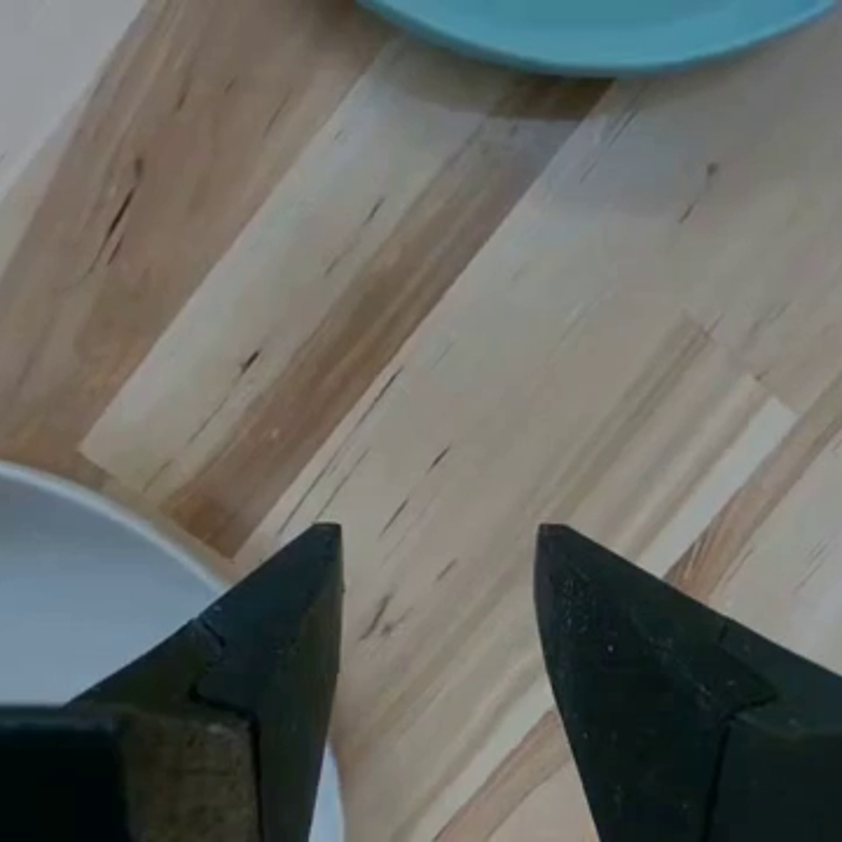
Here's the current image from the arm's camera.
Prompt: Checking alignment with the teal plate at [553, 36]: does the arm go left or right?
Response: right

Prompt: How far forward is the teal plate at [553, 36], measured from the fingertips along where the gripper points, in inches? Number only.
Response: 3.1

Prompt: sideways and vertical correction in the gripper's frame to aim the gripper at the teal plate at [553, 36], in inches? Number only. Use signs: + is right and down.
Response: 1.0, -3.1

